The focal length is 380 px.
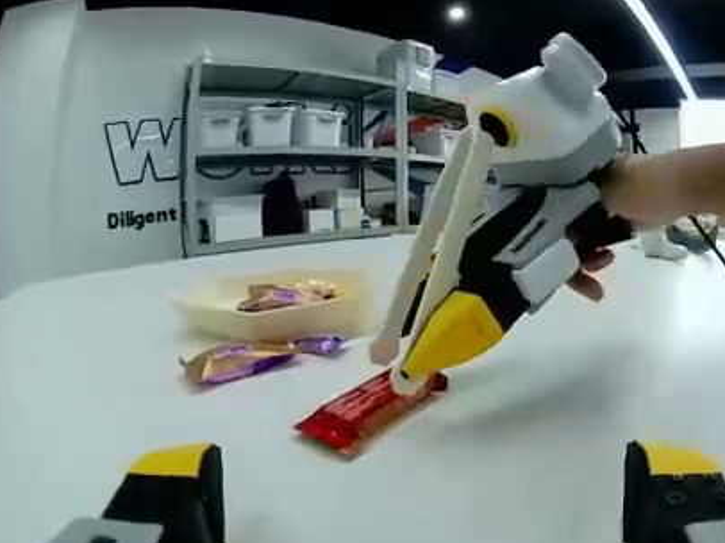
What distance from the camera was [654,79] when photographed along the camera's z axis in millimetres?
3544

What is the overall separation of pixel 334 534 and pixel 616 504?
108 mm

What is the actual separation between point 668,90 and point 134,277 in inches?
237.84

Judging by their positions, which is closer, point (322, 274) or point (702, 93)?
point (322, 274)

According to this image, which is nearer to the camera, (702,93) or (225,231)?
(225,231)

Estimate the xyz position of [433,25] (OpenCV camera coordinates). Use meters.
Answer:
(0.639, -2.611, 3.343)

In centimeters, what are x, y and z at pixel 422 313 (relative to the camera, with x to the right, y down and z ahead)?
(2.8, 2.0, 17.5)

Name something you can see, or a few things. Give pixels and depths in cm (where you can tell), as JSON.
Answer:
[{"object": "purple-wrapped snack", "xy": [245, 363], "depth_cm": 24.7}, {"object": "cream container", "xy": [275, 309]}, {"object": "red snack bar", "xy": [363, 413], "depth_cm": 17.6}]

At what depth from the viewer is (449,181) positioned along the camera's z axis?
189 millimetres

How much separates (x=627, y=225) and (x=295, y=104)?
3.00 metres

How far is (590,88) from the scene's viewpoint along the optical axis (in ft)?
0.52

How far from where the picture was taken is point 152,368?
26.6 cm

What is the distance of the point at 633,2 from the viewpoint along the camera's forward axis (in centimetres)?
184.7

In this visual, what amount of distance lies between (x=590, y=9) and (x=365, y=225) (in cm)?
325.8

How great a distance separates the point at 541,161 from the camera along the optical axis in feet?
0.58

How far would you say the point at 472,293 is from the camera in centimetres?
16.5

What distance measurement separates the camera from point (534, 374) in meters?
0.23

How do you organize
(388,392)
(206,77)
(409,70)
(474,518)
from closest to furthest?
1. (474,518)
2. (388,392)
3. (206,77)
4. (409,70)
